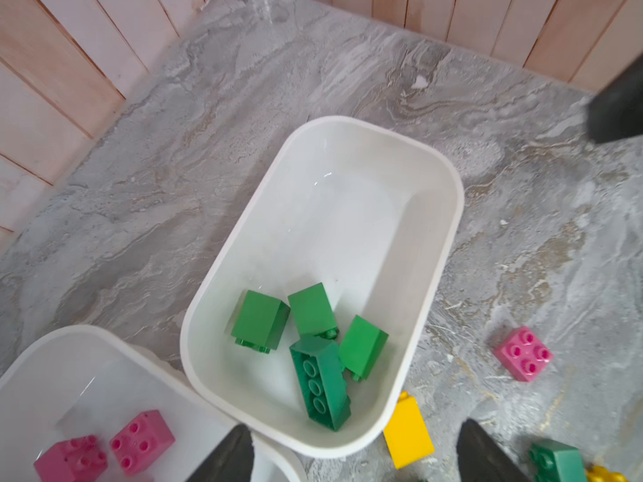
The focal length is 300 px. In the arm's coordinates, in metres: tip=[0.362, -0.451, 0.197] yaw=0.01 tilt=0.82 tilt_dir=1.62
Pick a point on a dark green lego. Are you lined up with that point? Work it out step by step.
Dark green lego: pixel (561, 477)
Where the gripper would land if lowered straight down: (359, 406)
Error right in the picture: about 0.146 m
Error up in the picture: about -0.045 m
Picture right, in the arm's axes = (cos(yaw), sin(yaw)) = (cos(0.01), sin(0.01)) = (1.000, 0.010)
Picture up, in the arm's axes = (-sin(yaw), cos(yaw)) = (-0.010, 1.000)
Move = error right * picture right + error up * picture up = 0.146 * (1.000, 0.010) + (-0.045) * (-0.010, 1.000) = (0.146, -0.044) m
Goal = tip + move = (0.362, -0.451) + (0.146, -0.044) = (0.508, -0.495) m
Length of the move = sqrt(0.146^2 + (-0.044)^2) = 0.152 m
Lined up (within 0.02 m)? 0.152 >= 0.02, so no
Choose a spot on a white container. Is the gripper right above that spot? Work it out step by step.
White container: pixel (349, 220)
Where the gripper would land if lowered straight down: (359, 406)
Error right in the picture: about -0.007 m
Error up in the picture: about 0.165 m
Picture right, in the arm's axes = (cos(yaw), sin(yaw)) = (cos(0.01), sin(0.01)) = (1.000, 0.010)
Picture up, in the arm's axes = (-sin(yaw), cos(yaw)) = (-0.010, 1.000)
Move = error right * picture right + error up * picture up = -0.007 * (1.000, 0.010) + 0.165 * (-0.010, 1.000) = (-0.009, 0.165) m
Goal = tip + move = (0.362, -0.451) + (-0.009, 0.165) = (0.353, -0.286) m
Length of the move = sqrt((-0.009)^2 + 0.165^2) = 0.165 m
Lined up (within 0.02 m)? 0.165 >= 0.02, so no
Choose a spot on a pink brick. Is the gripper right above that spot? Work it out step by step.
Pink brick: pixel (522, 352)
Where the gripper would land if lowered straight down: (359, 406)
Error right in the picture: about 0.138 m
Error up in the picture: about 0.038 m
Picture right, in the arm's axes = (cos(yaw), sin(yaw)) = (cos(0.01), sin(0.01)) = (1.000, 0.010)
Picture up, in the arm's axes = (-sin(yaw), cos(yaw)) = (-0.010, 1.000)
Move = error right * picture right + error up * picture up = 0.138 * (1.000, 0.010) + 0.038 * (-0.010, 1.000) = (0.138, 0.039) m
Goal = tip + move = (0.362, -0.451) + (0.138, 0.039) = (0.500, -0.412) m
Length of the move = sqrt(0.138^2 + 0.039^2) = 0.143 m
Lined up (within 0.02 m)? 0.143 >= 0.02, so no
